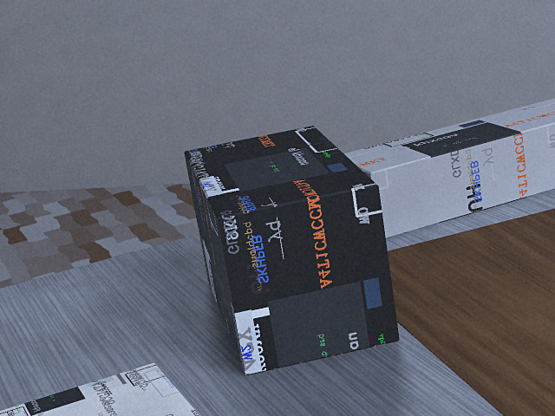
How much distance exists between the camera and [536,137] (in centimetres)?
64.6

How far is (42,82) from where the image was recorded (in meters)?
3.487

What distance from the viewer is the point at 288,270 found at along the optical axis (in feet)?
1.573

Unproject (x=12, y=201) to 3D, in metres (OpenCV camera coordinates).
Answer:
(-0.806, -0.020, 3.550)

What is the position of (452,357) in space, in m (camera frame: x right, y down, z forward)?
(0.071, 0.061, 0.475)

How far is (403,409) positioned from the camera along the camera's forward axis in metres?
0.440

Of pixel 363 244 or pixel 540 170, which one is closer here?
pixel 363 244

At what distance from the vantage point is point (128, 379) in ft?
1.653

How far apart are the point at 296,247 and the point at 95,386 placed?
10.8 cm

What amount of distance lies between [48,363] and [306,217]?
5.80 inches

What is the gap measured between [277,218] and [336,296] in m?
0.043

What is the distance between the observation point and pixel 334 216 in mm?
477

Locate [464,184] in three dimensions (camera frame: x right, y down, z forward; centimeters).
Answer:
(10.2, -1.3, 63.4)

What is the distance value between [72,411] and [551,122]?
31.9cm

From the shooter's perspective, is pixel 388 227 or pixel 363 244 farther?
pixel 388 227

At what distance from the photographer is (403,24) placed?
3053mm

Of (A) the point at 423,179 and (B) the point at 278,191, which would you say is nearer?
(B) the point at 278,191

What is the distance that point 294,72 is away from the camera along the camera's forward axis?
126.06 inches

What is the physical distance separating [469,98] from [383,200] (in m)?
2.499

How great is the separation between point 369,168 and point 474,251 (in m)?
0.074

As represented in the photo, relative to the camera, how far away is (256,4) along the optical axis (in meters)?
3.174
